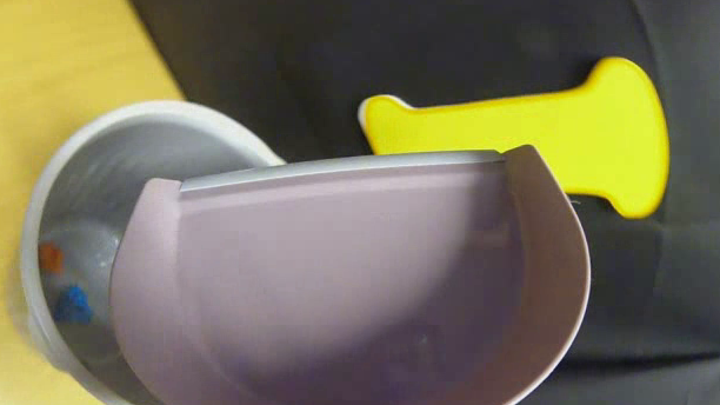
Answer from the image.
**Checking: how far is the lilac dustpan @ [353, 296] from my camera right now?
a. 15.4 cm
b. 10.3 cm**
a

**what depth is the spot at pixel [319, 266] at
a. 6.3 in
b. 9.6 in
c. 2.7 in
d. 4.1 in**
a

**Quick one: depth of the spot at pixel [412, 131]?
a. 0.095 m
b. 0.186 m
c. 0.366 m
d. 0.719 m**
c

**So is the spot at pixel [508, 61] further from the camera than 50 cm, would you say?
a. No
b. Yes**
a

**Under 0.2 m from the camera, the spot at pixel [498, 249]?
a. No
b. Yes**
b

